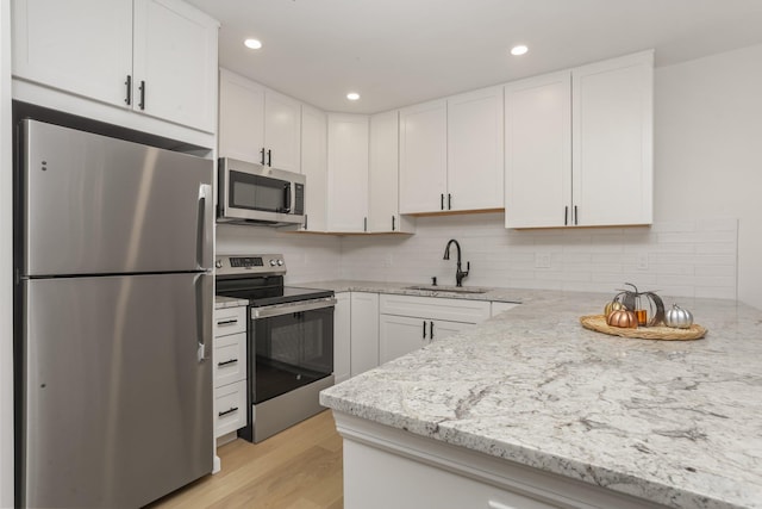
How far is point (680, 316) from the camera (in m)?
1.385
